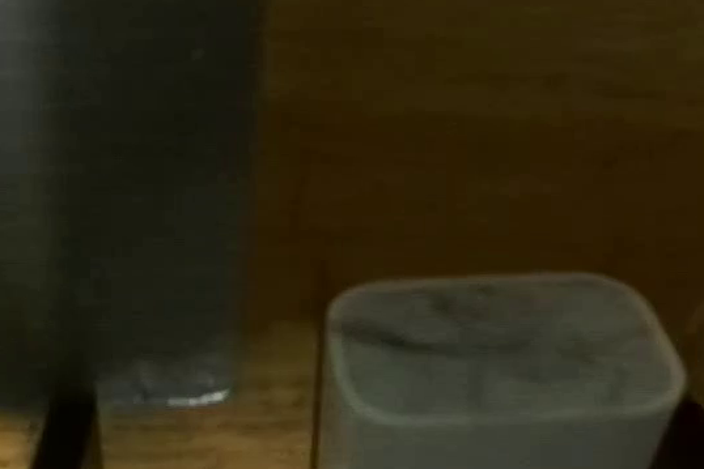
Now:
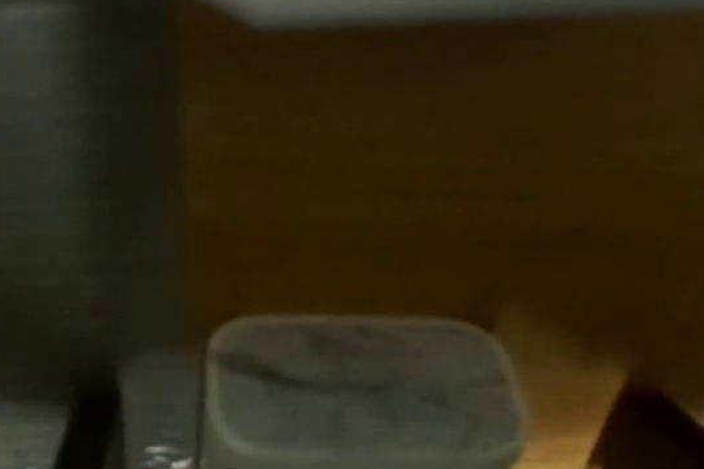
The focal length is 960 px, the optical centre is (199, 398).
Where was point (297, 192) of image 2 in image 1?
[386, 72]
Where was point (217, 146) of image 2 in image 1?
[305, 10]
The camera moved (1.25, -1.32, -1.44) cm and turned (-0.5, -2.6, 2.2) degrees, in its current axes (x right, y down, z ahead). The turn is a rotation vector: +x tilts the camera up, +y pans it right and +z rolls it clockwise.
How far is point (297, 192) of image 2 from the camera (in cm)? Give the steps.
Same point in image 1: (386, 72)
Lens distortion: small
With the camera's turn undone = (386, 72) rotated by (0.5, 2.6, -2.2) degrees = (419, 52)
Shift in y = 52 - 192 = -140 px
Pixels from centre = 52 - 398 = -346 px
Depth = (focal length · move down - pixels from centre · move ahead) / shift = (960 · (-1.32) - (-346) · (-1.44)) / (-140) = (-1267.2 - 498.24) / (-140) = -1765.44 / (-140) = 12.6 cm
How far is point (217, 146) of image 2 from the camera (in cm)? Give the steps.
Same point in image 1: (305, 10)
Lens distortion: small
With the camera's turn undone = (305, 10) rotated by (0.5, 2.6, -2.2) degrees = (334, -7)
Shift in y = -7 - 146 = -153 px
Pixels from centre = -7 - 398 = -405 px
Depth = (focal length · move down - pixels from centre · move ahead) / shift = (960 · (-1.32) - (-405) · (-1.44)) / (-153) = (-1267.2 - 583.2) / (-153) = -1850.4 / (-153) = 12.1 cm
